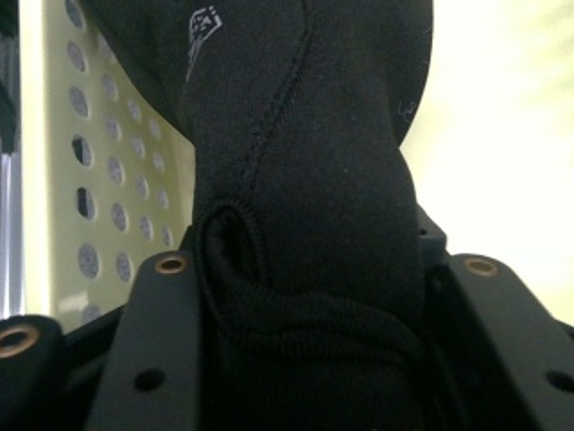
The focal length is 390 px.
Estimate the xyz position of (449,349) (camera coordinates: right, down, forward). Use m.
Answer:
(0.030, 0.025, 0.072)

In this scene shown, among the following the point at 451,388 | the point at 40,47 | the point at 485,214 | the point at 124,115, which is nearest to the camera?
the point at 451,388

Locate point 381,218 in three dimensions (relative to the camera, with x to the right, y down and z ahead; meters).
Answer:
(0.016, 0.000, 0.067)

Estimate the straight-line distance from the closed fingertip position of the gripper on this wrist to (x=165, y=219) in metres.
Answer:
0.06

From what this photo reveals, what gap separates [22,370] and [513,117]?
0.576ft

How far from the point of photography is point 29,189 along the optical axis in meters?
0.09

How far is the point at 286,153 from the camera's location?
67 mm

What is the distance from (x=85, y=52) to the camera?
112mm

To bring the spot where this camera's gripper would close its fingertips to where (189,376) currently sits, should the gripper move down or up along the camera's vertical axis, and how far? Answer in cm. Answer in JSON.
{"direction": "down", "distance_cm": 2.0}

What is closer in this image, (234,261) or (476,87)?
(234,261)

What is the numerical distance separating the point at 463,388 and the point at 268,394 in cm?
3.3

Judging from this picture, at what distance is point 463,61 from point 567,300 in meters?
0.10

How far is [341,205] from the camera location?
0.215 feet

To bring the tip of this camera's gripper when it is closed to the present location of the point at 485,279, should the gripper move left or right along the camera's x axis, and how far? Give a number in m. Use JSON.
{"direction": "right", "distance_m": 0.030}

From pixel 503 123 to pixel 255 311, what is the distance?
0.14 metres

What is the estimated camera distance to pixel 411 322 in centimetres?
7.0

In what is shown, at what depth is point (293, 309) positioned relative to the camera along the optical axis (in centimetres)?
6.3

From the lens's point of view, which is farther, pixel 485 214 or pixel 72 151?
pixel 485 214

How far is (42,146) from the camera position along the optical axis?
0.289ft

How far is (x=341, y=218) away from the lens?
0.214 ft

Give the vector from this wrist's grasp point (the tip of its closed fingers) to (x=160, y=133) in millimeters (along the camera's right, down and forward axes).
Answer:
(-59, -35, 45)

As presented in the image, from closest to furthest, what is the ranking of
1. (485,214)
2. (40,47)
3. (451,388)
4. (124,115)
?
1. (451,388)
2. (40,47)
3. (124,115)
4. (485,214)

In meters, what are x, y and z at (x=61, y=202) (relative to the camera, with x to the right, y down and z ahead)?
(-0.053, -0.003, 0.090)

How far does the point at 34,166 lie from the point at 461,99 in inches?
6.02

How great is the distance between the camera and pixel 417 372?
6.9 cm
